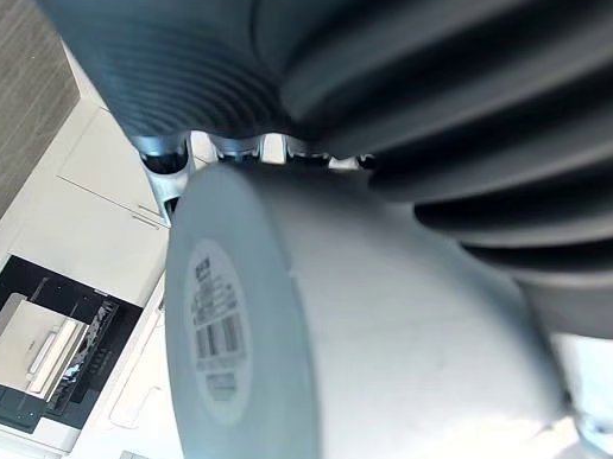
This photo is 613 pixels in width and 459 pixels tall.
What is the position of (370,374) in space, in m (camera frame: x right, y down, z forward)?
(0.010, 0.023, 0.056)

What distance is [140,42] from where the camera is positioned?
6.1cm

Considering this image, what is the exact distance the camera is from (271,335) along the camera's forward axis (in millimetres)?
63

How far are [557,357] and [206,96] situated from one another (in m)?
0.087

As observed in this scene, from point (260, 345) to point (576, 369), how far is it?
60mm

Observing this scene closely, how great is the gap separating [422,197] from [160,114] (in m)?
0.058

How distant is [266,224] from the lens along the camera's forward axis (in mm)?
66

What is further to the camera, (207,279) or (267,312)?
(207,279)

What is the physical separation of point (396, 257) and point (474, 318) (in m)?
0.018

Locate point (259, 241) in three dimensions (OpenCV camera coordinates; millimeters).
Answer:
(-9, 2, 67)

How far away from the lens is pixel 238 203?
74 mm

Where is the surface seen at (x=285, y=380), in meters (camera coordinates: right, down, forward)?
(-0.003, 0.025, 0.059)

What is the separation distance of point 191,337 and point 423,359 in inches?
2.33

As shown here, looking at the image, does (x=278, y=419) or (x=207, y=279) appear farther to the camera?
(x=207, y=279)

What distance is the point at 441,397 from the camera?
0.198ft

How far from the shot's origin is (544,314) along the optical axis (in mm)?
67

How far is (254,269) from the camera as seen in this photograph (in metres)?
0.068

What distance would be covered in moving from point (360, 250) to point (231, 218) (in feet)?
0.096

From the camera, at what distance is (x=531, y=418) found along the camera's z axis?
68 millimetres

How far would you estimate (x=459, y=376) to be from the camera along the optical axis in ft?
0.204
